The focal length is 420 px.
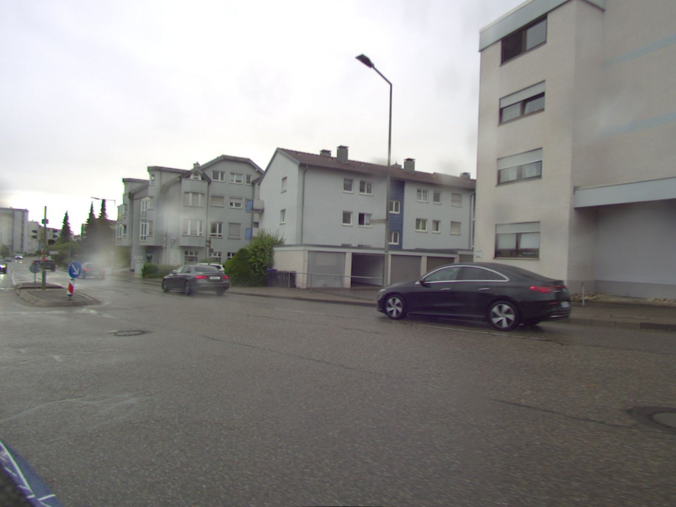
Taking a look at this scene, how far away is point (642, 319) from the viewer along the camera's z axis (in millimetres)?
10119

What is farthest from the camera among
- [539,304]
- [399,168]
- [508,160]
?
[399,168]

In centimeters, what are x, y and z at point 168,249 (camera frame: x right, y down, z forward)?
(-1781, -44, 4465)

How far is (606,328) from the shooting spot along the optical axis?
7629 millimetres

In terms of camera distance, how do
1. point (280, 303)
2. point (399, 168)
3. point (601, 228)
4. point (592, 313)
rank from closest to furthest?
1. point (592, 313)
2. point (280, 303)
3. point (601, 228)
4. point (399, 168)

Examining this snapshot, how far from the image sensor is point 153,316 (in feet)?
39.5

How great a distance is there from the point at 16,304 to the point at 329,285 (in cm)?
1398

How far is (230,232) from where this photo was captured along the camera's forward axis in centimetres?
4763

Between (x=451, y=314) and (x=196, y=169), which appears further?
(x=196, y=169)

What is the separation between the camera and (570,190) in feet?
53.1

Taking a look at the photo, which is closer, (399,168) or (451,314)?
(451,314)

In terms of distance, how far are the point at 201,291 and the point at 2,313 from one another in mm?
7348

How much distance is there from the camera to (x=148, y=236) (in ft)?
162

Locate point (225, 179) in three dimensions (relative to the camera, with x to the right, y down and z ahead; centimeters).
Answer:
(-1255, -799, 4729)

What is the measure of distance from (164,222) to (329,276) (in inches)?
1426

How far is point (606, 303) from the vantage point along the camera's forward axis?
7595 millimetres

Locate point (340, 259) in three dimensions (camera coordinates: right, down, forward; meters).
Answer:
(0.16, 0.31, 24.17)

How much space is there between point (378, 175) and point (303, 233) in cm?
824

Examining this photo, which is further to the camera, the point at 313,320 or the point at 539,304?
the point at 313,320

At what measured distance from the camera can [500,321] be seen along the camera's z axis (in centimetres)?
869

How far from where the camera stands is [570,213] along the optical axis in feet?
53.0

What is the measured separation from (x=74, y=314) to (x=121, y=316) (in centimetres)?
179

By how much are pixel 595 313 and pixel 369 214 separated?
27.9 metres
